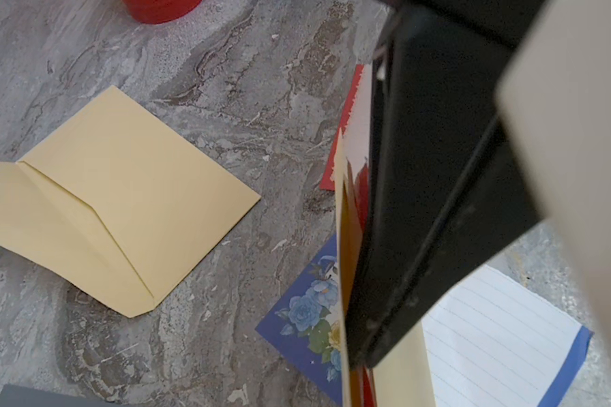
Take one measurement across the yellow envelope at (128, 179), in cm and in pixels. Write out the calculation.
Real span ≈ 14.4 cm
Edge pixels: (58, 273), (168, 127)
Apparent span = sqrt((168 - 58)^2 + (273 - 127)^2) = 183 px
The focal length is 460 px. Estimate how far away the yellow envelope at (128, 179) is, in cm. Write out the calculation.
Distance = focal length * real span / apparent span = 460 * 14.4 / 183 = 36.2 cm
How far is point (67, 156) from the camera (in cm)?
40.3
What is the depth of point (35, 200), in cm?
37.7
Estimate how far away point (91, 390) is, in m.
0.304
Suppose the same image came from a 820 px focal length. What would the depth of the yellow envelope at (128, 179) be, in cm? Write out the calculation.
Distance = focal length * real span / apparent span = 820 * 14.4 / 183 = 64.5 cm
